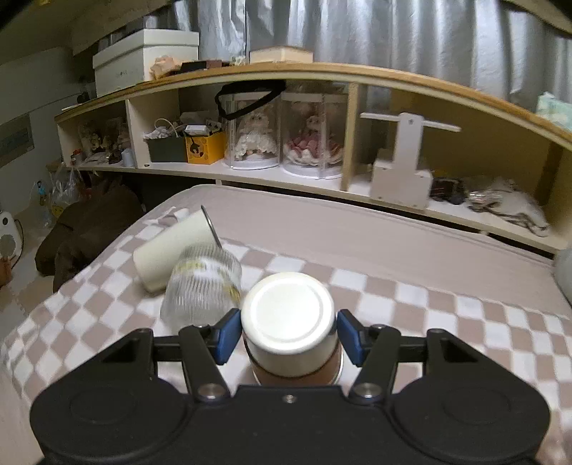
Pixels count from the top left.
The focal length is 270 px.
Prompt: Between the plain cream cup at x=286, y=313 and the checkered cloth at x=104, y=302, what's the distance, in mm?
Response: 292 mm

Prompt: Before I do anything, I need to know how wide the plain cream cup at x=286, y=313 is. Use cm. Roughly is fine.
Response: 4 cm

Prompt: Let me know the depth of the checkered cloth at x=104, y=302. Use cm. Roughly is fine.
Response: 28 cm

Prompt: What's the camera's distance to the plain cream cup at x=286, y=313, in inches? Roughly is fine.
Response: 5 in

